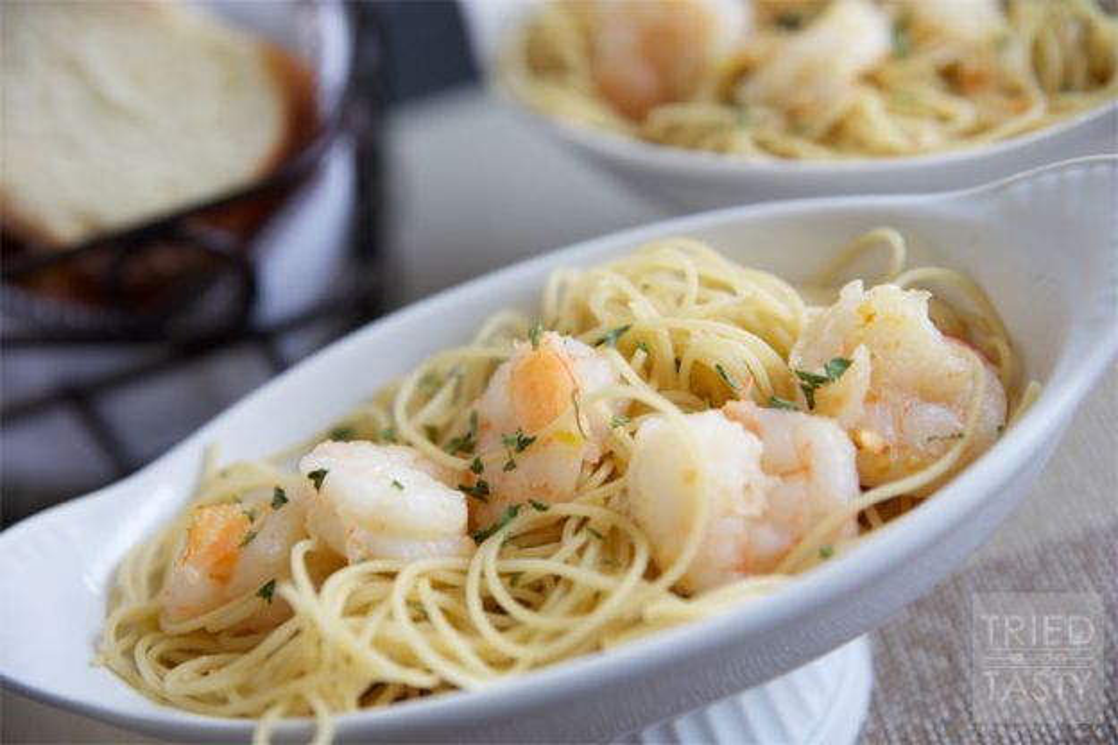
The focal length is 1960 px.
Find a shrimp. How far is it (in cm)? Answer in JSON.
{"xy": [739, 488], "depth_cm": 36.8}
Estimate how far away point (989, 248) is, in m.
0.425
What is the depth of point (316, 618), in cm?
37.0
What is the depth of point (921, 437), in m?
0.388
